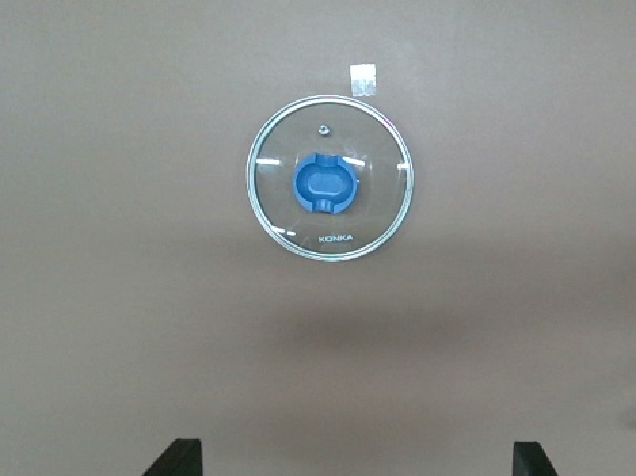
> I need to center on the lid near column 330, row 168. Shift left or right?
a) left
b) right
a)
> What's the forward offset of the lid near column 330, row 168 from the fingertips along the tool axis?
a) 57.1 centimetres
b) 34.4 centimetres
b)
